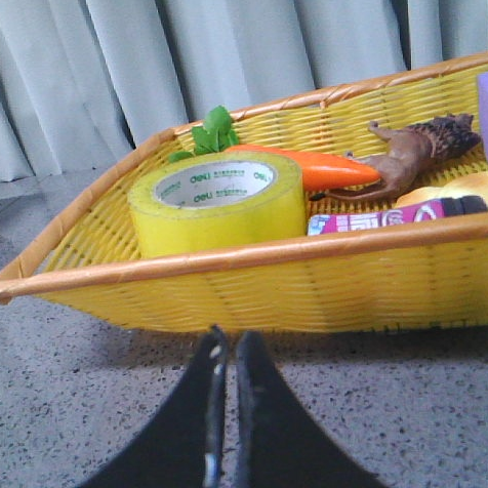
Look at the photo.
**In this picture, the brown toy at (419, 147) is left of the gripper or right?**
Right.

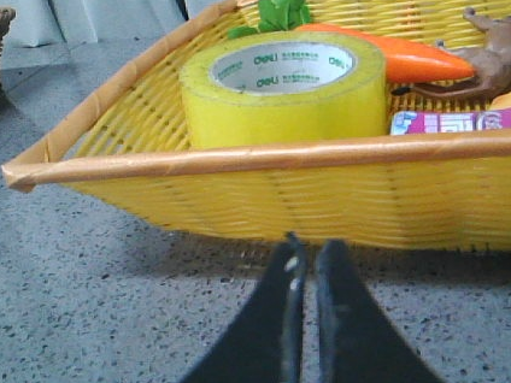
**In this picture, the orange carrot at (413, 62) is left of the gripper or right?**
Right.

